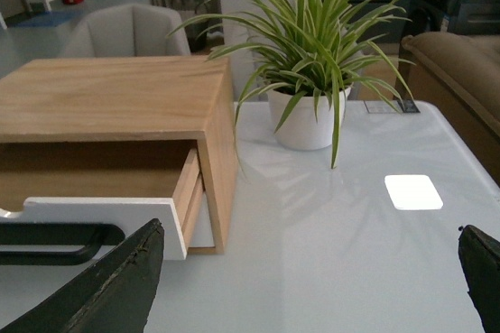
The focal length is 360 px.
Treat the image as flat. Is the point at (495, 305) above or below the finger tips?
Below.

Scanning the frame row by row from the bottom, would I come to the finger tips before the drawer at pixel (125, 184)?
Yes.

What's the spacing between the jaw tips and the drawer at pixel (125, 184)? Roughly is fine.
About 41cm.

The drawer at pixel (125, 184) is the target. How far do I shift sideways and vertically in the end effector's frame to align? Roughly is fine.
21cm left, 19cm down.

